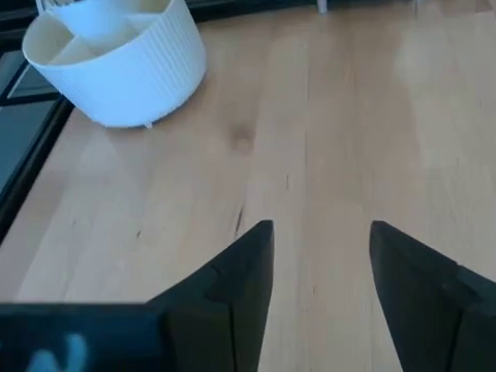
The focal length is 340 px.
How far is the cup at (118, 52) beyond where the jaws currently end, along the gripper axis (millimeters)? 189 mm
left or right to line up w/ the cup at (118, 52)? left
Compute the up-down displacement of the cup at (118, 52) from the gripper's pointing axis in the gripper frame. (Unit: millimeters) 63 mm up
